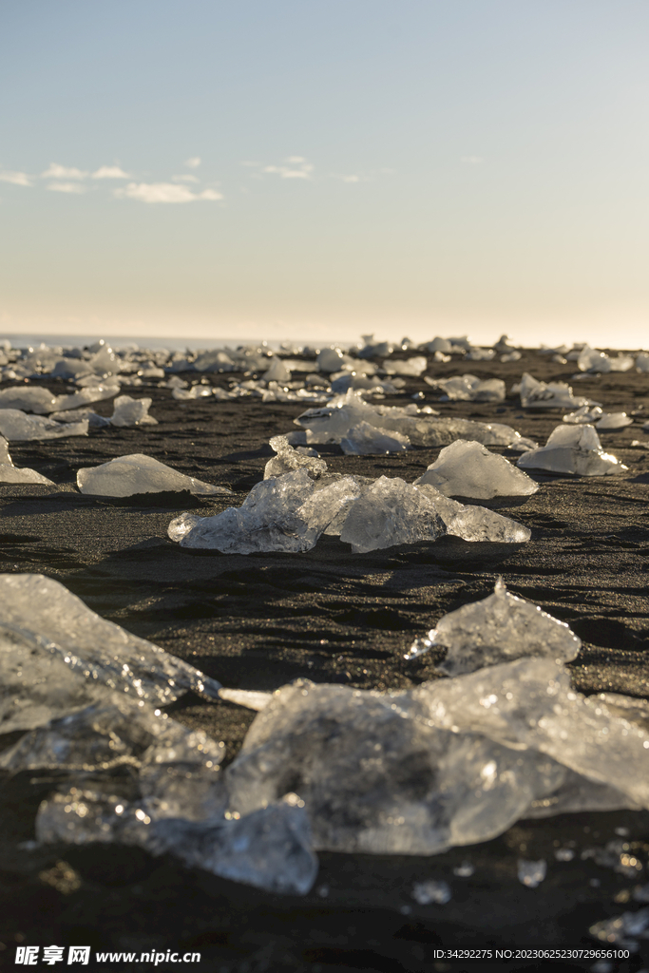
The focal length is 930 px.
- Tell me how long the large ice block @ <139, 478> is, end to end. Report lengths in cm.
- 44 centimeters
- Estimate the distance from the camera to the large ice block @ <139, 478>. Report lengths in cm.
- 264 centimeters
